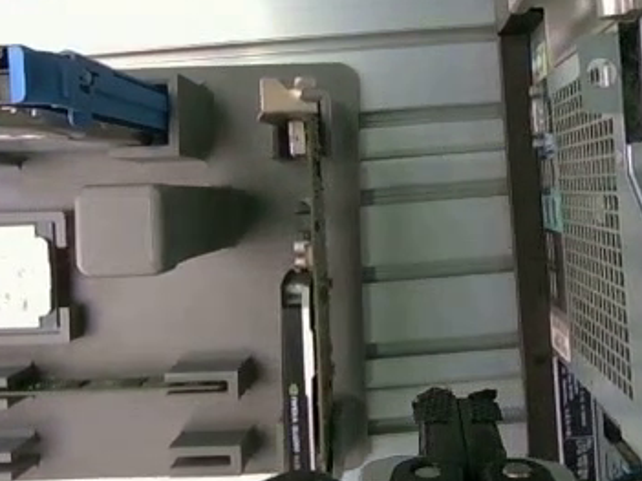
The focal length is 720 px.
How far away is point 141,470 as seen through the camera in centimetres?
38.9

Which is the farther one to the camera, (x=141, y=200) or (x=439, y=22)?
(x=439, y=22)

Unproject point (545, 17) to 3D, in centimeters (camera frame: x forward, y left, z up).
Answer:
(30.1, -9.8, 9.8)

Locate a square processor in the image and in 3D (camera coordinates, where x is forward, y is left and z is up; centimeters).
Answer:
(13, 282), at (37.3, 14.8, -2.0)

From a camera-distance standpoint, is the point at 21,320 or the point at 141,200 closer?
the point at 141,200

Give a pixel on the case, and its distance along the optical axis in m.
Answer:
(620, 116), 0.209 m

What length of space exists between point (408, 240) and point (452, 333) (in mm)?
53

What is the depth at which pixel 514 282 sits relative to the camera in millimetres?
352

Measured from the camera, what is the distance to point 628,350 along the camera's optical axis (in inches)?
8.85

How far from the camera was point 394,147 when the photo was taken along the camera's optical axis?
0.37 meters

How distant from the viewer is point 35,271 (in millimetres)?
371

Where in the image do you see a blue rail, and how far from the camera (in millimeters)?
(81,90), 246 millimeters

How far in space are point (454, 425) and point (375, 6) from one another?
0.885ft

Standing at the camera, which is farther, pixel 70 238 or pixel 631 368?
pixel 70 238

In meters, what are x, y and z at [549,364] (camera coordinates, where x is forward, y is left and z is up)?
(0.349, -0.113, -0.062)

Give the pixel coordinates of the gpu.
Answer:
[299,337]

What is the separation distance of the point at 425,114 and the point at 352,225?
0.07 meters

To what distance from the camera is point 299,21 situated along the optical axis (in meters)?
0.37

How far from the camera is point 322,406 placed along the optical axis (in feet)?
0.99

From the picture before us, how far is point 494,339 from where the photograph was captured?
1.205 feet

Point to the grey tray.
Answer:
(107,348)

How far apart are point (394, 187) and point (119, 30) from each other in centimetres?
16.3
